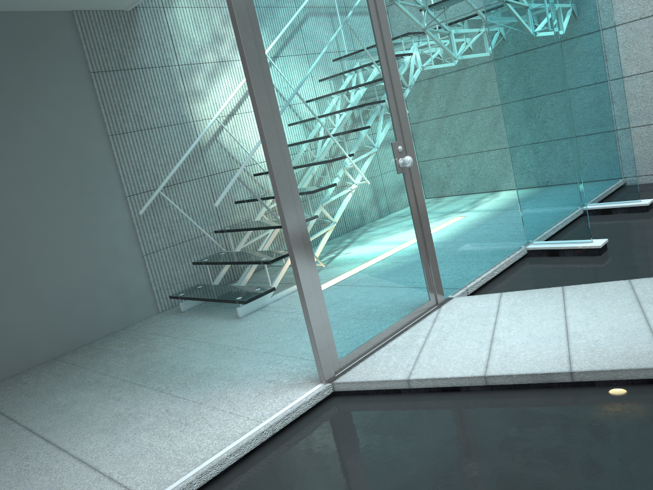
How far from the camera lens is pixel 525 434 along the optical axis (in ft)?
5.38

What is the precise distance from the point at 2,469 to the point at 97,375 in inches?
31.4

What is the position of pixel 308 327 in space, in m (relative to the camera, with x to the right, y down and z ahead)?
(-0.07, 0.38, 2.11)

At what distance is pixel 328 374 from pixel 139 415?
30.8 inches

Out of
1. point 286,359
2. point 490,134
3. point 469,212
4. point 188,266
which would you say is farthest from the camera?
point 188,266

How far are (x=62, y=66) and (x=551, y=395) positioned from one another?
323 cm

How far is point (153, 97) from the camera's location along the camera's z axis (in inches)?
152

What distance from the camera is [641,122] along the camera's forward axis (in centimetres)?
449

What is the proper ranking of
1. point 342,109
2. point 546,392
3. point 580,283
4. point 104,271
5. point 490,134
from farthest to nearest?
point 104,271, point 490,134, point 580,283, point 342,109, point 546,392

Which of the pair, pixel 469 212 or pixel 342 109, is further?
pixel 469 212

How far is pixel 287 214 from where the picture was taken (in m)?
2.04

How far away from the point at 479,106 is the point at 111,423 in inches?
92.9

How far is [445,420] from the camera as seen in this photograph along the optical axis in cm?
181

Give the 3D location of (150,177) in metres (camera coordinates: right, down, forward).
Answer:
(-1.19, -0.33, 3.82)

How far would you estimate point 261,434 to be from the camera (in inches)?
74.2

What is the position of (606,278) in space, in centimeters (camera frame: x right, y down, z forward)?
(134, 25, 271)

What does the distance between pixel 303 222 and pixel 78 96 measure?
2.18 m

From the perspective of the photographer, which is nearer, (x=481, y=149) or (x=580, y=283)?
(x=580, y=283)

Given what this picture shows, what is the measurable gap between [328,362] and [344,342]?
118 millimetres

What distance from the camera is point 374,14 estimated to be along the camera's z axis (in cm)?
247

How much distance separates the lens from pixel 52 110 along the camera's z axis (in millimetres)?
3401

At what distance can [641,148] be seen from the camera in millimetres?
4548

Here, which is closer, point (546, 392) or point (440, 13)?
point (546, 392)
